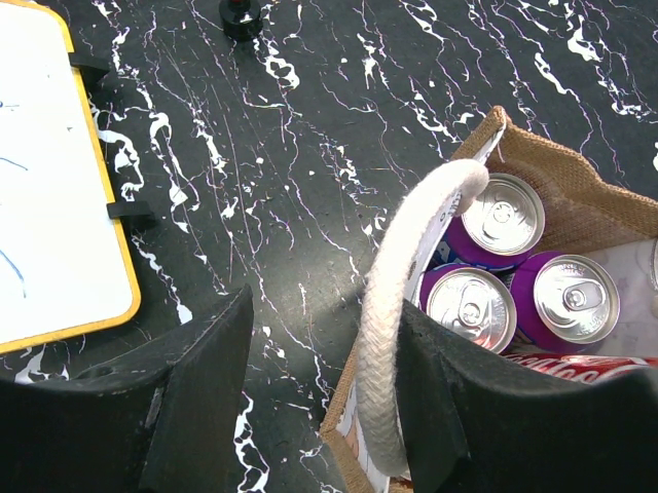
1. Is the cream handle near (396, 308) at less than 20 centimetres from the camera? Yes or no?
Yes.
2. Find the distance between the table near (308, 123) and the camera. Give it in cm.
Approximately 38.0 centimetres.
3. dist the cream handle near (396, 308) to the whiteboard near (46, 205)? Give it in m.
Approximately 0.291 metres.
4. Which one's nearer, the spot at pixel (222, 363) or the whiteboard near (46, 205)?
The spot at pixel (222, 363).
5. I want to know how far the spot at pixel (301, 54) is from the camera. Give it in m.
Approximately 0.397 metres.
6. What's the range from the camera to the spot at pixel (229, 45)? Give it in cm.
Approximately 39.4 centimetres.
